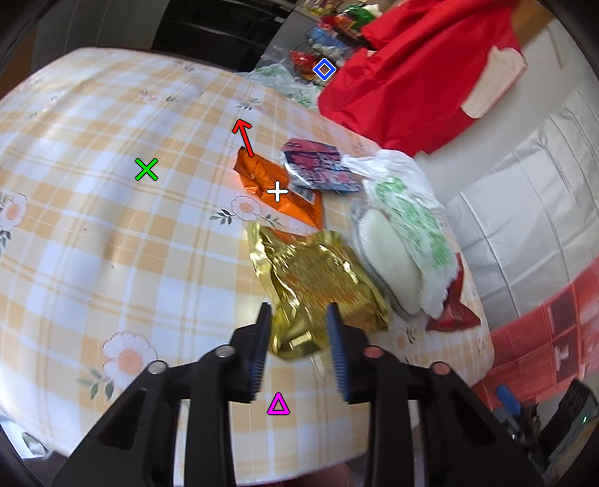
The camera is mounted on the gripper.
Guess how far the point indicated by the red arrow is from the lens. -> about 28.1 cm
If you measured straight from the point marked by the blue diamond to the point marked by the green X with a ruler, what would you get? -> about 124.0 cm
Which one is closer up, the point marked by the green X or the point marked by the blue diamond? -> the point marked by the green X
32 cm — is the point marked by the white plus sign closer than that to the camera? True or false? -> true
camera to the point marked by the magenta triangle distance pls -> about 13.8 cm
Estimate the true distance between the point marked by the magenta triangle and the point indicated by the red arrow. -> about 32.9 cm
